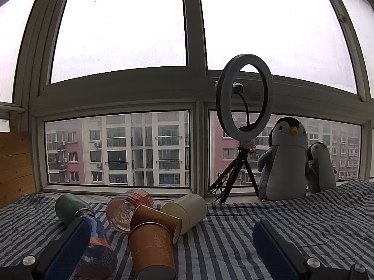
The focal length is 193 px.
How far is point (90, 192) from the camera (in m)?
0.71
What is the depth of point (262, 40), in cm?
61.0
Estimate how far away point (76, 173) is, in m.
0.76
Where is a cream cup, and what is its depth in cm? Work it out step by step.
Position in the image: (188, 210)
Endpoints: (177, 198), (196, 224)
Apparent span = sqrt((196 - 177)^2 + (224 - 198)^2) = 32 px
True span ≈ 7.1 cm
Distance from the camera = focal length * true span / apparent span = 193 * 7.1 / 32 = 42.8 cm
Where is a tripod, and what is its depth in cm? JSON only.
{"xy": [245, 97], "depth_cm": 58.8}
